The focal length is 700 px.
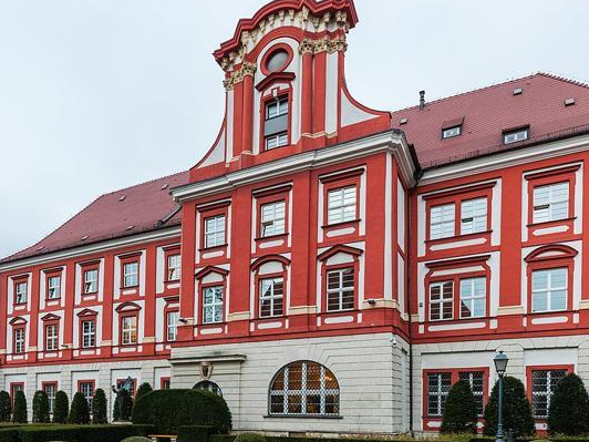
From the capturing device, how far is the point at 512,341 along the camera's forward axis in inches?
1065

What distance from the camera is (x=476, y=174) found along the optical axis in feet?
95.2

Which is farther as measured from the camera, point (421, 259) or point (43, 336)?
point (43, 336)

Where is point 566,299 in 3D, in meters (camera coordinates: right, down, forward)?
(10.16, 2.95, 26.68)

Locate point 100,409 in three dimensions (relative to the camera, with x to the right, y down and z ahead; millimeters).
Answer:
(-10641, 10309, 37570)

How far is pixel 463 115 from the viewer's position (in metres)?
33.0

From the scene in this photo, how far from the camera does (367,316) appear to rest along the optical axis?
26424 mm

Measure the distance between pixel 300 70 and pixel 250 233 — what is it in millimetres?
7265

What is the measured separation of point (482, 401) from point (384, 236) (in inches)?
295

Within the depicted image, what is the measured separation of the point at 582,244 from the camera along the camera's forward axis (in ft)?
87.3

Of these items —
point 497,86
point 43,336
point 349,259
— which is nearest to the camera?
point 349,259

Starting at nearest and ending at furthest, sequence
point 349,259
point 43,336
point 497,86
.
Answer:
1. point 349,259
2. point 497,86
3. point 43,336

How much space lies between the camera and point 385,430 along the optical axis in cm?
2515

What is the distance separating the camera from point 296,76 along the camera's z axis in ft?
98.7

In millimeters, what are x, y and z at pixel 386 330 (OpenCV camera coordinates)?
(3379, 4021, 25743)

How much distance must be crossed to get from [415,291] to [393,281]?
9.95 ft

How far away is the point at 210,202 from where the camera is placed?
3206 cm

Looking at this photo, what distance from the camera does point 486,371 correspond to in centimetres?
2738

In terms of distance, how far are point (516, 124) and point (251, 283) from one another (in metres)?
13.0

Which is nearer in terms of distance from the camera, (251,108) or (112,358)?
(251,108)

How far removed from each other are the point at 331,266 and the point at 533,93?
1249 centimetres

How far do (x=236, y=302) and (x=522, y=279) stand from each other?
38.2 ft
